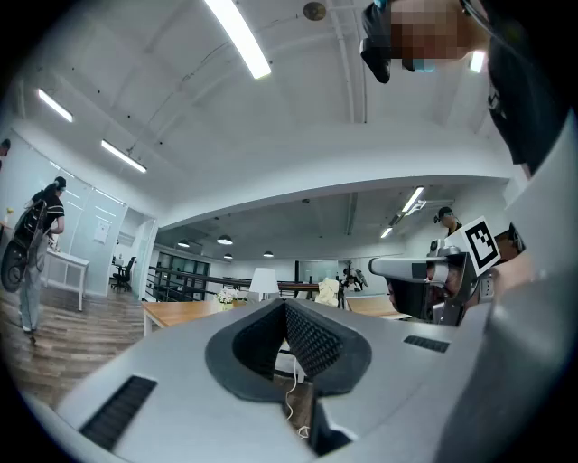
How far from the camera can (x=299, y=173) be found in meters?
1.881

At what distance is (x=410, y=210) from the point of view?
10.201 feet

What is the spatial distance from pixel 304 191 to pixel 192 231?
5818 mm

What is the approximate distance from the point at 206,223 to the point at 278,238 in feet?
10.430

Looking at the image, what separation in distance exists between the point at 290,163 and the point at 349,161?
0.897 m

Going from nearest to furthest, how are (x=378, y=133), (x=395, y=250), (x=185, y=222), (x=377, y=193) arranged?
(x=378, y=133) < (x=185, y=222) < (x=377, y=193) < (x=395, y=250)

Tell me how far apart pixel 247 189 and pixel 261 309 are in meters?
2.300

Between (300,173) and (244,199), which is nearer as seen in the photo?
(300,173)

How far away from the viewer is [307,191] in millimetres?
1750

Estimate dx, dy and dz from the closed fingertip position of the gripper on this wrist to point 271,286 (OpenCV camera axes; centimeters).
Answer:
(-11.7, 31.5, 78.3)

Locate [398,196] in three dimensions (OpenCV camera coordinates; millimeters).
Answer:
(3292, -1056, 3311)

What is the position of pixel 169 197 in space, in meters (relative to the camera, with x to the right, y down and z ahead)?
(-3.637, -1.075, 3.372)

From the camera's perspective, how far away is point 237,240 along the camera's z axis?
6287 mm

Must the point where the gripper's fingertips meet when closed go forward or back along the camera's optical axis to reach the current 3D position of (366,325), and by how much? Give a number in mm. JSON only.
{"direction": "back", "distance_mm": 55}

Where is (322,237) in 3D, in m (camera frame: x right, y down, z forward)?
(1.564, 0.221, 5.881)

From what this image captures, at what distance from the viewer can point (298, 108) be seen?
6.214 feet

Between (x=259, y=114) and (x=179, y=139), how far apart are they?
1.984 metres

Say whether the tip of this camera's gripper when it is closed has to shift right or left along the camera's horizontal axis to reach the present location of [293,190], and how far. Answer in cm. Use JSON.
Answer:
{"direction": "right", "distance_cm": 8.2}

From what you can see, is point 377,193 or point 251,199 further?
point 377,193

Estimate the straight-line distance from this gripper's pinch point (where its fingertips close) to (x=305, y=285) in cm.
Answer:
139.3

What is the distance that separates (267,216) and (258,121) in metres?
2.972

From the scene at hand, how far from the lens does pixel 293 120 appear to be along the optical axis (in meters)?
2.107

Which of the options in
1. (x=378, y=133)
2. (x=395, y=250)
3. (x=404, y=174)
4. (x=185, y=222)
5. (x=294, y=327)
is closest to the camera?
(x=294, y=327)

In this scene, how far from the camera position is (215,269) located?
20.181ft

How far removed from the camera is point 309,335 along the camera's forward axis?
7.2cm

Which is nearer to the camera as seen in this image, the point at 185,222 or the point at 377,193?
the point at 185,222

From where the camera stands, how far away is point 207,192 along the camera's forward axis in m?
2.653
